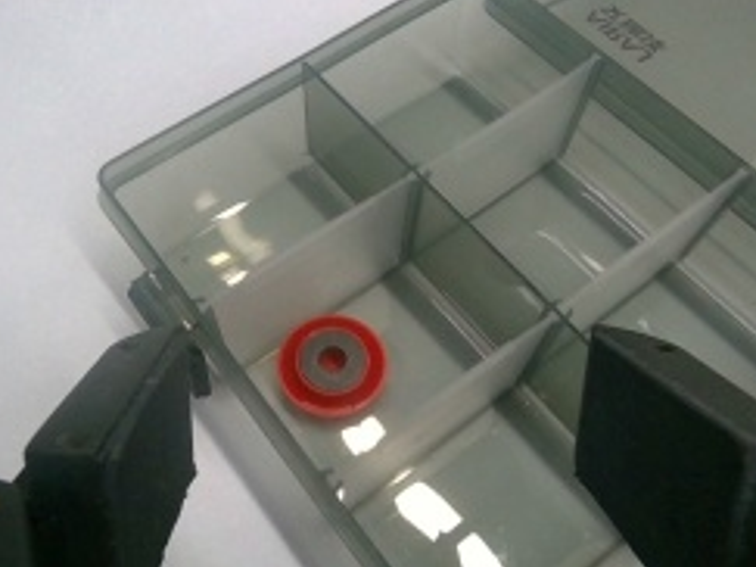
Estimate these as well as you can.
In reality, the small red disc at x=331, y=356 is 1.1 inches wide.
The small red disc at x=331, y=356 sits 7.2 inches from the camera.
